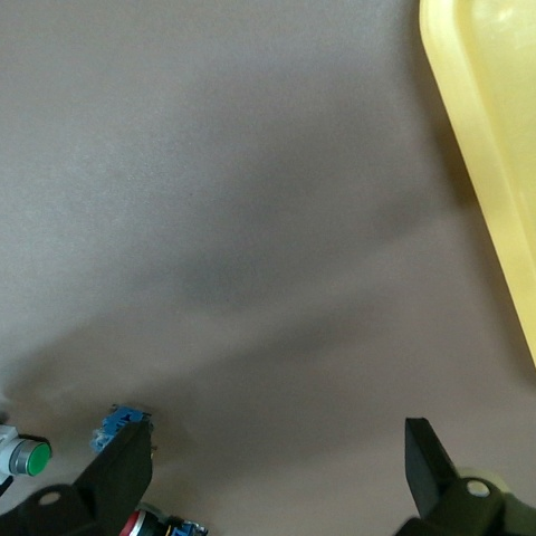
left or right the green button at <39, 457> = left
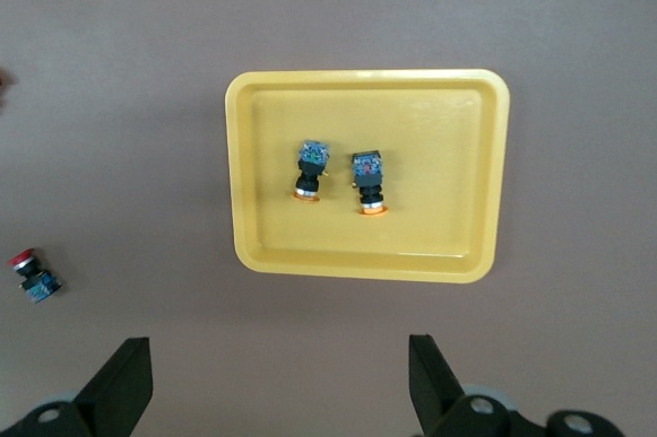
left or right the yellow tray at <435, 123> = right
